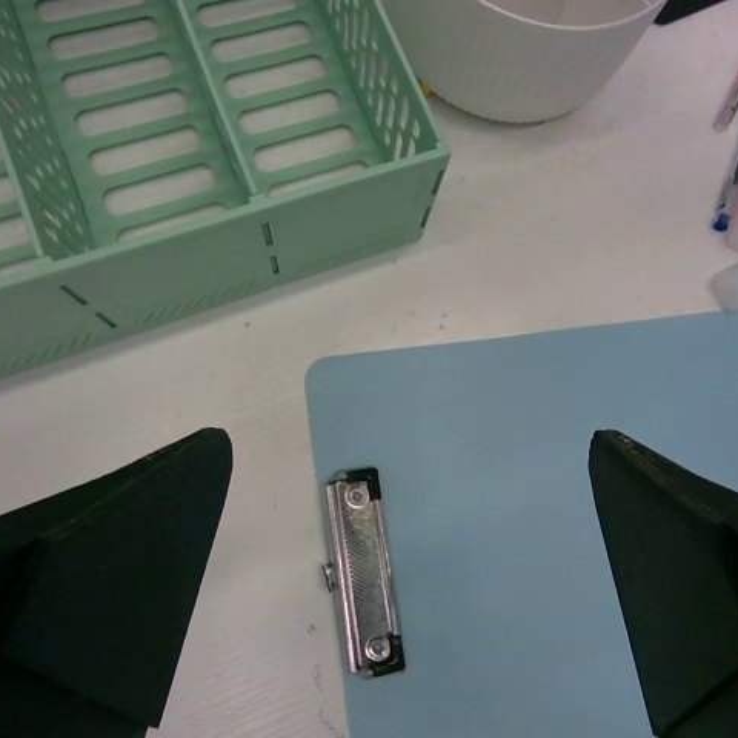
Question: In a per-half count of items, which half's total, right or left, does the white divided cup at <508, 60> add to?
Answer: right

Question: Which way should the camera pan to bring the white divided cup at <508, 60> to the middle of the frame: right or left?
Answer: right

